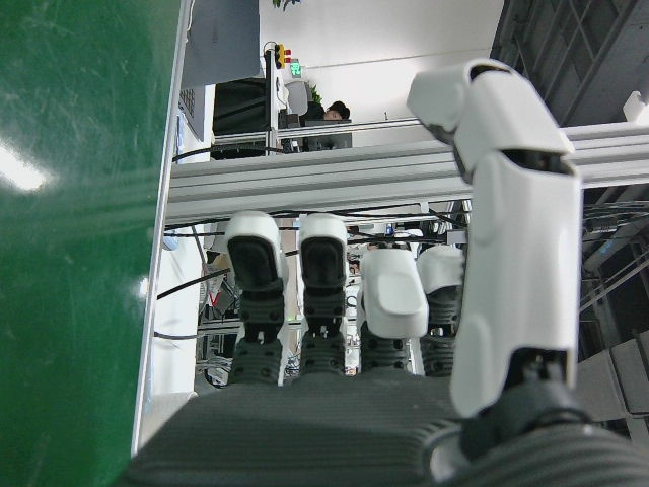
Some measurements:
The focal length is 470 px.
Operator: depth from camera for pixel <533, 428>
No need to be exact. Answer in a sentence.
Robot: Measured from the camera, pixel <533, 428> is 6 inches away.
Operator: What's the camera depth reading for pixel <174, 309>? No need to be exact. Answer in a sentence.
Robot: The depth of pixel <174, 309> is 42 inches.
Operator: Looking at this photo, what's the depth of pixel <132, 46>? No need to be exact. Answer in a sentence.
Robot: Looking through the camera, pixel <132, 46> is about 12 inches away.
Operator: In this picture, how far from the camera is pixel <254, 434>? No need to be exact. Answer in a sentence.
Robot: The camera depth at pixel <254, 434> is 6 inches.
